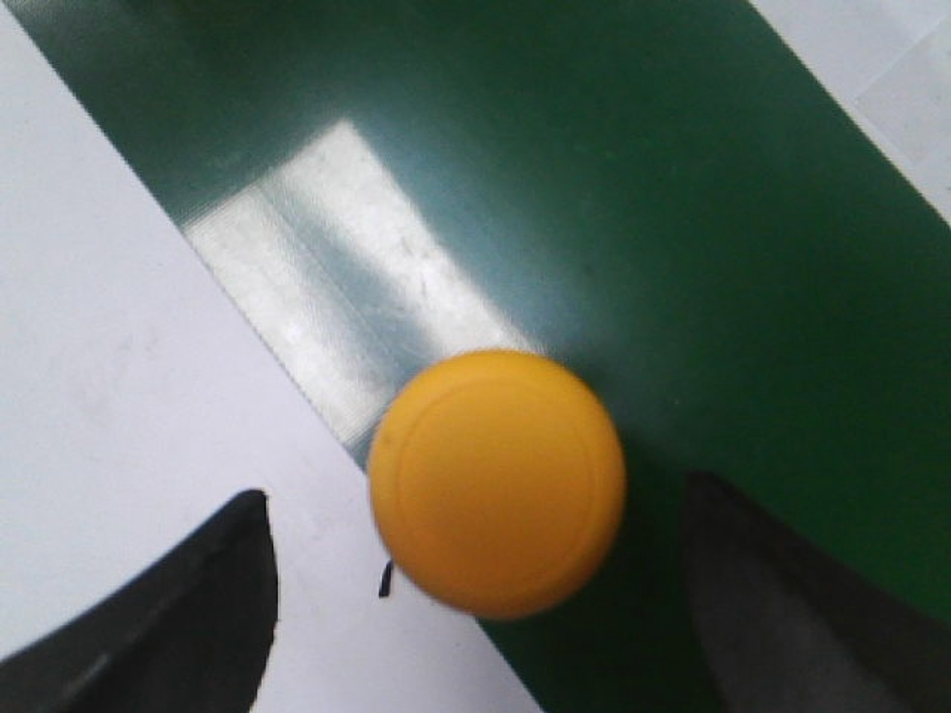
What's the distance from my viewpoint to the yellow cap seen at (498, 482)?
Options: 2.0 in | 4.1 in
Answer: 4.1 in
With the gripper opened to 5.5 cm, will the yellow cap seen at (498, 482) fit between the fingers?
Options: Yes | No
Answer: Yes
